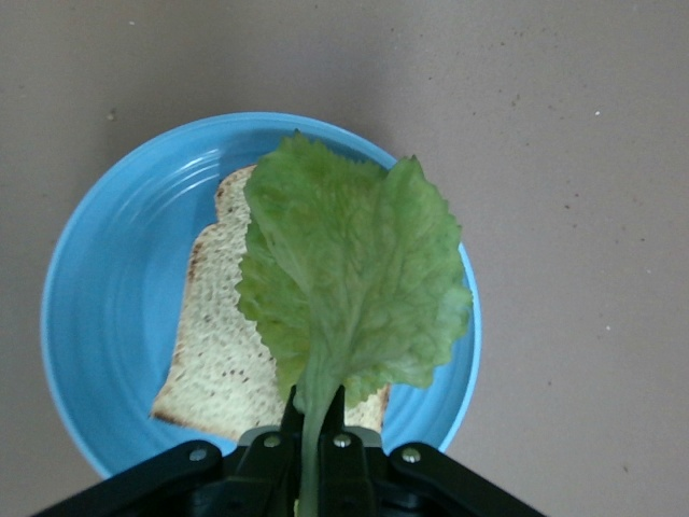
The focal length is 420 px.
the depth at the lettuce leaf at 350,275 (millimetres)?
139

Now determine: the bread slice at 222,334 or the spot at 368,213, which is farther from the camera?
bread slice at 222,334

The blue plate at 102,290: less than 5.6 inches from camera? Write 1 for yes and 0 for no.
0

